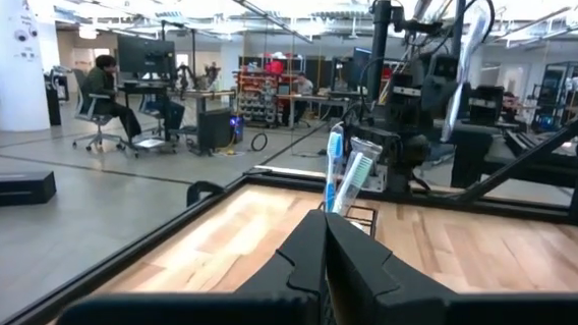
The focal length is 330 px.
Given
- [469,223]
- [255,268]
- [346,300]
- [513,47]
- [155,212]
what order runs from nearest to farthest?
1. [346,300]
2. [255,268]
3. [469,223]
4. [155,212]
5. [513,47]

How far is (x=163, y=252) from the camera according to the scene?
0.50 metres

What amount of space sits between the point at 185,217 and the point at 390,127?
0.45m

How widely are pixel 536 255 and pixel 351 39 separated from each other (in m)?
4.45

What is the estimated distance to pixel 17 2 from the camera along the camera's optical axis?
367.6 centimetres

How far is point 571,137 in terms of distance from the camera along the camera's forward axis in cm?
64.0

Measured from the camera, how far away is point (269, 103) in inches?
180.03

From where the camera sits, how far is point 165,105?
3830 millimetres

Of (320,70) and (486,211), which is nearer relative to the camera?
(486,211)

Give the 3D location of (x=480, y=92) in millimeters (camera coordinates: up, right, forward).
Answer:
(120, 327, 555)

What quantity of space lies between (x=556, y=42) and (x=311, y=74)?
303.9 cm

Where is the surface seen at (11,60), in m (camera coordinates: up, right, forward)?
(1.147, -3.127, 3.740)

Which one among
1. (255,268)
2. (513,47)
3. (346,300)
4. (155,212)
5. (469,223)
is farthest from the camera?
(513,47)

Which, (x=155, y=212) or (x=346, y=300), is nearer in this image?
(x=346, y=300)

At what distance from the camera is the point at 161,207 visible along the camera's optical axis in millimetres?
2470

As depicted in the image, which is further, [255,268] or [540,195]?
[540,195]

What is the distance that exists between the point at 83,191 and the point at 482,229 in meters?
2.95

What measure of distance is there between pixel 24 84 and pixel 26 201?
7.107 ft

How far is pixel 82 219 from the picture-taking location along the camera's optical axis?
7.389 ft

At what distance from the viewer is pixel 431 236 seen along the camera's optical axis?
0.58 meters

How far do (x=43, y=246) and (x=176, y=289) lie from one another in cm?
200.4

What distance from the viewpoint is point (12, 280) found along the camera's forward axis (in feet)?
5.29

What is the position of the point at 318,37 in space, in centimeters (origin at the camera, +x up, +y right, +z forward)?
(175.3, 40.6, 462.8)
